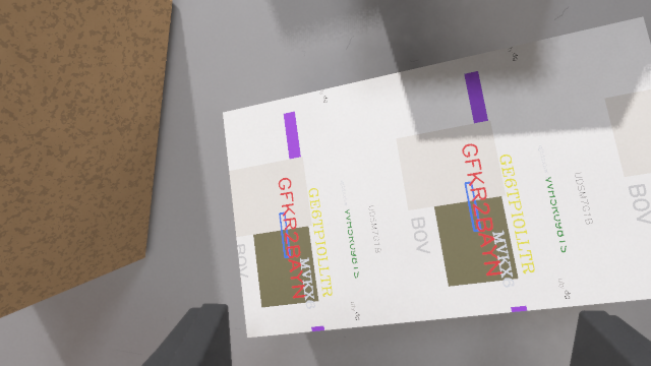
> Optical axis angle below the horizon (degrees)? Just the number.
63
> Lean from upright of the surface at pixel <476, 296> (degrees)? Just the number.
58
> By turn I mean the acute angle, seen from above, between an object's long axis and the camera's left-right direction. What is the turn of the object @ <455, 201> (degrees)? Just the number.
14
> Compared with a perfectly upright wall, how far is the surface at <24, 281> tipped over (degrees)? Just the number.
28
